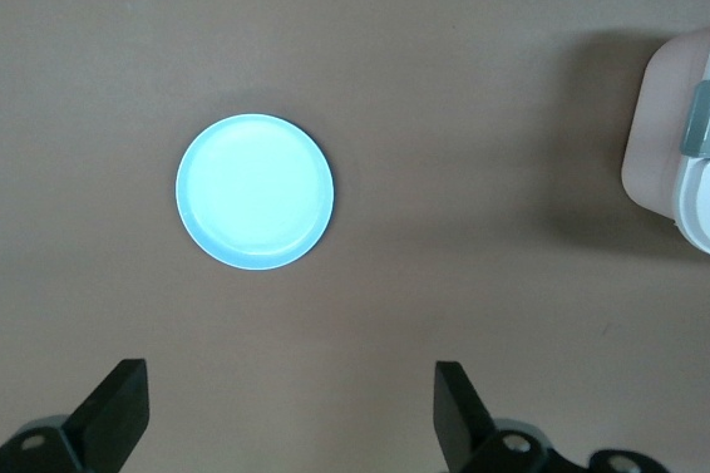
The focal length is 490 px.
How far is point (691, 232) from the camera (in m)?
0.44
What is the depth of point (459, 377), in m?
0.14
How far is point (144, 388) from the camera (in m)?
0.15
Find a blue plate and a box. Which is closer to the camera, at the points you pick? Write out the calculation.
Blue plate: pixel (256, 191), depth ≈ 58.7 cm
Box: pixel (669, 149), depth ≈ 46.6 cm
Depths: 46.6 < 58.7
Closer: box
